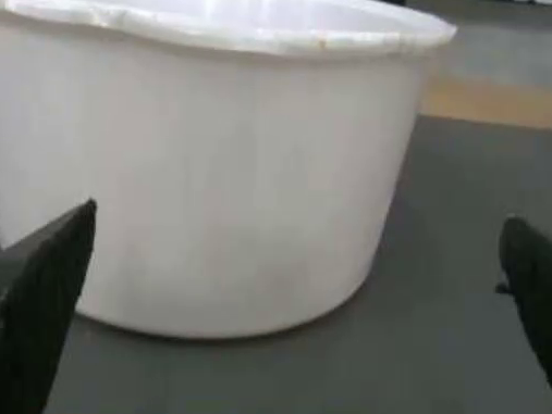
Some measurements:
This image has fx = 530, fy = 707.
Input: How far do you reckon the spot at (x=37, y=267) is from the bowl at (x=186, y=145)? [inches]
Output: Approximately 3.2 inches
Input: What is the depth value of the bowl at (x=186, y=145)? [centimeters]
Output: Approximately 17.6 centimeters
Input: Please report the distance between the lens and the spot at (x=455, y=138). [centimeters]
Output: Approximately 51.2 centimeters
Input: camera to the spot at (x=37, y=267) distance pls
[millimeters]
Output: Approximately 100 millimeters
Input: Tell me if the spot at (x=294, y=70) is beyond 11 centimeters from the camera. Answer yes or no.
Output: Yes
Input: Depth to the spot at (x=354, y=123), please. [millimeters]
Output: Approximately 197 millimeters
